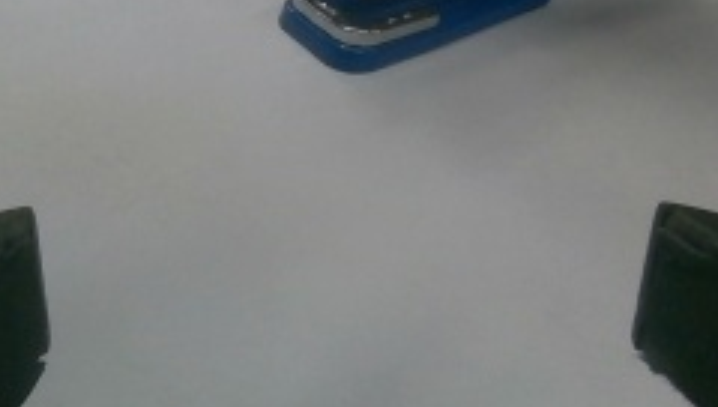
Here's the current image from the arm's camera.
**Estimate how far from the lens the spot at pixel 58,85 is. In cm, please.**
around 23.5 centimetres

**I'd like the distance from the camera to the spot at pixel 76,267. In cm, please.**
around 17.7 centimetres

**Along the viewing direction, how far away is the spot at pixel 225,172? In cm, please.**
around 21.4 centimetres

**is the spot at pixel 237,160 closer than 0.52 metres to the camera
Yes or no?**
yes

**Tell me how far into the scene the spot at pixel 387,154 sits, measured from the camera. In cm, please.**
around 23.3 centimetres

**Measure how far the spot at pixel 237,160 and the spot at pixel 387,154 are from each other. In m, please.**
around 0.053 metres

